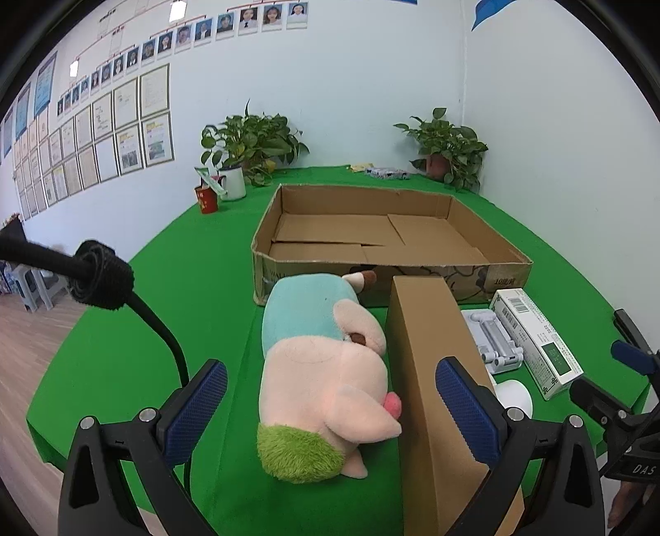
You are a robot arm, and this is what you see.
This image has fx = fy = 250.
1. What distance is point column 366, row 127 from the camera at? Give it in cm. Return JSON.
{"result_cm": 111.3}
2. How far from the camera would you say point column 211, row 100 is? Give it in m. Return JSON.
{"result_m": 0.948}
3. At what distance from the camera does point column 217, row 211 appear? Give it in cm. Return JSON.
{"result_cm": 68.3}
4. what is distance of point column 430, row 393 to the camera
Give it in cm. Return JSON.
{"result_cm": 16.1}
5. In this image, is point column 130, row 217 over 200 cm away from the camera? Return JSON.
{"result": false}
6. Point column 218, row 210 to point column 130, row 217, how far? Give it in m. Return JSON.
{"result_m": 1.182}
